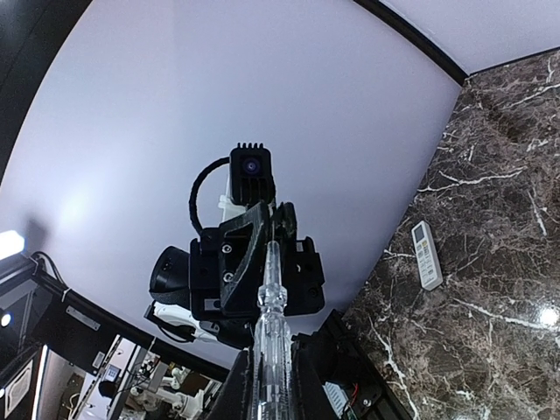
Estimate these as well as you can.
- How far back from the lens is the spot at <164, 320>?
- Estimated at 19.5 in.
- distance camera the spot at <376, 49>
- It's 25.4 in away.
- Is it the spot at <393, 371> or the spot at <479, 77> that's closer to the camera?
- That would be the spot at <393, 371>.
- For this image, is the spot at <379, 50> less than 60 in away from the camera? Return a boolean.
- true
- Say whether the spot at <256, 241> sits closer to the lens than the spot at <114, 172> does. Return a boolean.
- true
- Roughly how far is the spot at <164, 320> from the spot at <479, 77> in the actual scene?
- ~34.8 in
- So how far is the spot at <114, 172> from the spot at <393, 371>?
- Estimated: 26.9 in.
